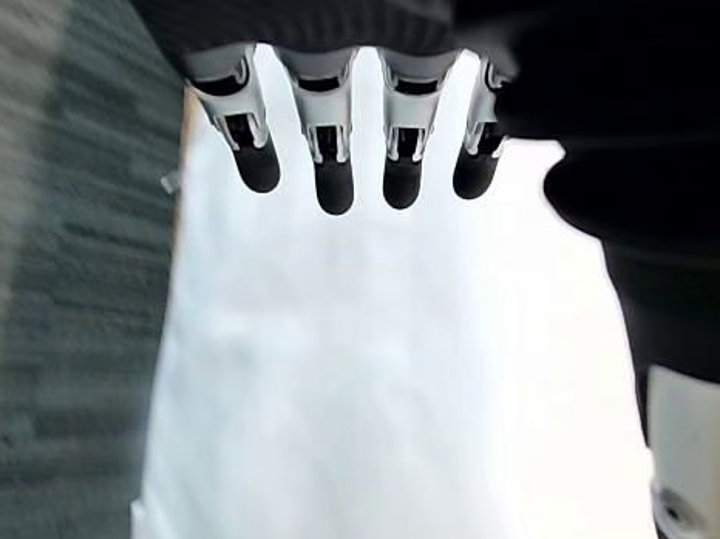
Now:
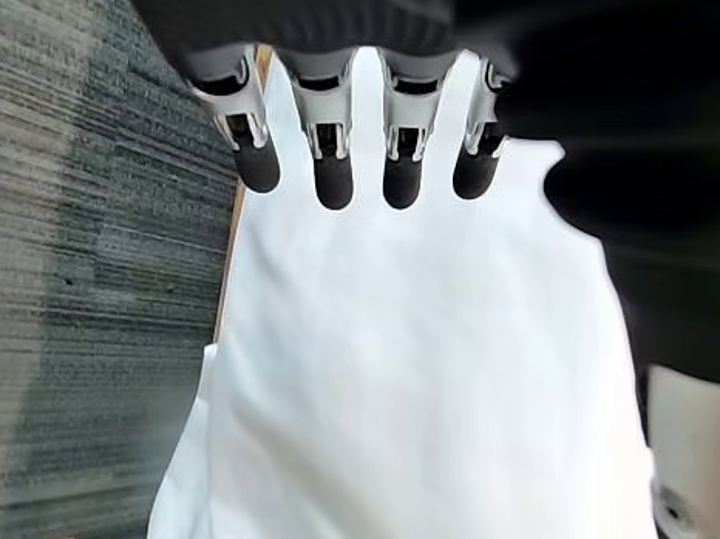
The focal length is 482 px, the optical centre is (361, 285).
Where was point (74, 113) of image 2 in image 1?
[10, 278]
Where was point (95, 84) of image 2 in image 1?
[31, 249]
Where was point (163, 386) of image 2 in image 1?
[114, 536]
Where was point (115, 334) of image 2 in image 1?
[59, 488]
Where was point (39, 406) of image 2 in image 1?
out of view
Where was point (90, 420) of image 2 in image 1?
out of view
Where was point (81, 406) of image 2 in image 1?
out of view
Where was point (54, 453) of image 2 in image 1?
out of view
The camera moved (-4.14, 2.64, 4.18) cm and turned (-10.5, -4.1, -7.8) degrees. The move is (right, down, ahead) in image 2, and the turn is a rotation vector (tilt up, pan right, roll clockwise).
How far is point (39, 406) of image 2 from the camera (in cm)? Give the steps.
In image 1: out of view, so can't triangulate
Depth ≈ 65.7 cm
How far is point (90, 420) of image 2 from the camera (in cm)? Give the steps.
In image 1: out of view, so can't triangulate
Depth ≈ 71.2 cm
